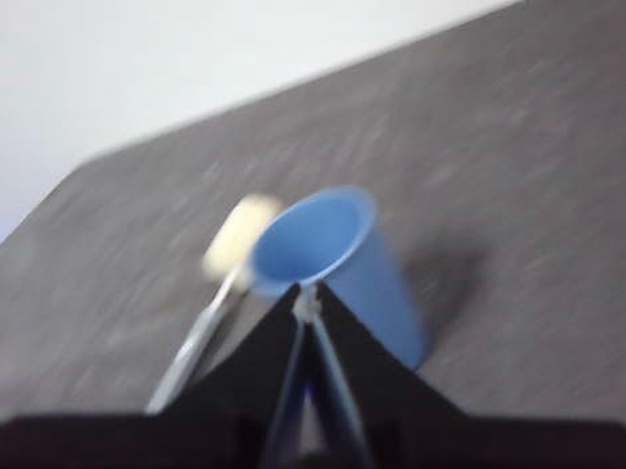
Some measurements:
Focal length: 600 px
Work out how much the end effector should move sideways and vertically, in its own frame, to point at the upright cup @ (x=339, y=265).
Shift 0.6 in right and 3.1 in down.
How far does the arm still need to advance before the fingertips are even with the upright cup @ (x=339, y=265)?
6.2 in along the approach axis.
